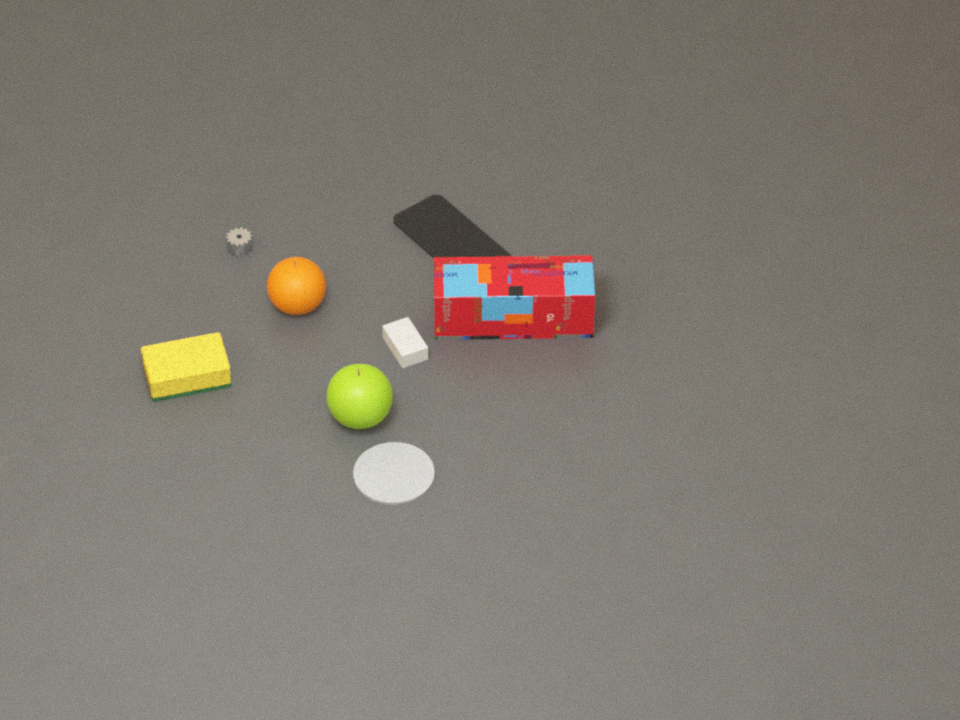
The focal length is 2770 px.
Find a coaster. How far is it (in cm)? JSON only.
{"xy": [393, 473], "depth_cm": 325.2}
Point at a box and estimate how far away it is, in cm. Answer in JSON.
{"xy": [514, 297], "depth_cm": 336.0}
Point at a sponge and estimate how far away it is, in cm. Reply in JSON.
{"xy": [186, 367], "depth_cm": 332.7}
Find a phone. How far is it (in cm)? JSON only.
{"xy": [445, 230], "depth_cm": 353.6}
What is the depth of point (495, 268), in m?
3.393
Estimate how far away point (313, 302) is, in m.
3.409
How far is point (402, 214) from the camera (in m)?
3.557
